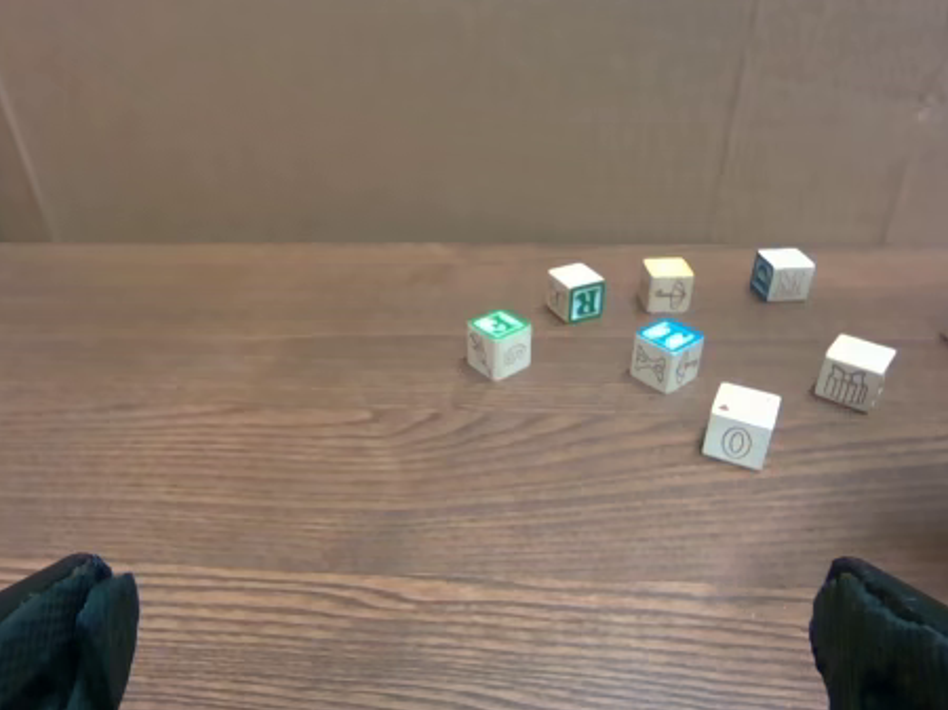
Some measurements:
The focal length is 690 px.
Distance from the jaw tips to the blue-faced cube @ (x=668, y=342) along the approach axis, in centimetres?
Looks like 29.4 cm.

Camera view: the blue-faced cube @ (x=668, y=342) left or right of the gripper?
Right, that's it.

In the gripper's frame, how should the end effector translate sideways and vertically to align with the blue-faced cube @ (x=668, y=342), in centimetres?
Shift 12.9 cm right and 9.9 cm down.

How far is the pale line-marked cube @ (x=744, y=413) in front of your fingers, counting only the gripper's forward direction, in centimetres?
Around 22.6 cm forward.

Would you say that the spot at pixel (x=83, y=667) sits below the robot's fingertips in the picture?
Yes.

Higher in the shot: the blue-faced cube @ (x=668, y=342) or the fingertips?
The blue-faced cube @ (x=668, y=342) is higher in the shot.

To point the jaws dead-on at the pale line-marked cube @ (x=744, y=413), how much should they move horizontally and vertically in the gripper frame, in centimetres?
Move 14.9 cm right and 10.7 cm down.

